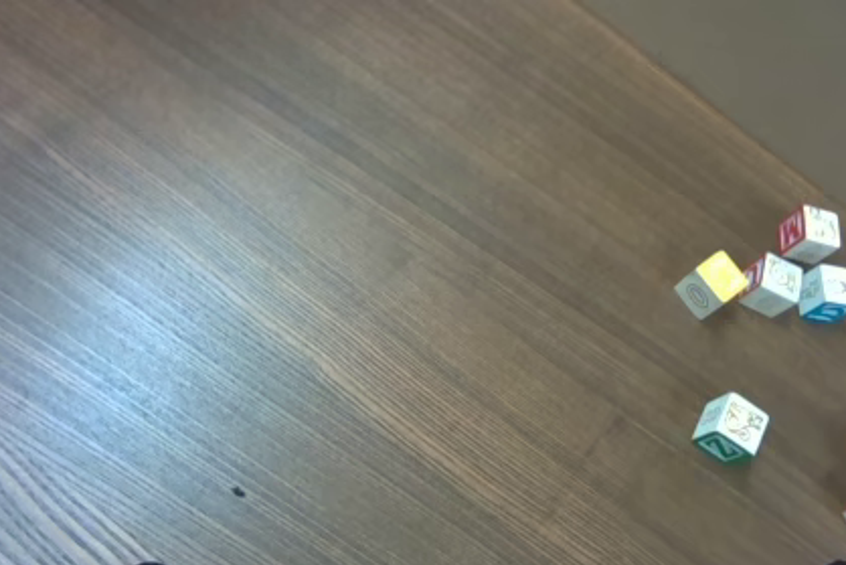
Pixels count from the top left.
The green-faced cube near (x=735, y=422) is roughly 3.9 cm across.
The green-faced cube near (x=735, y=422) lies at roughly 40.5 cm from the camera.
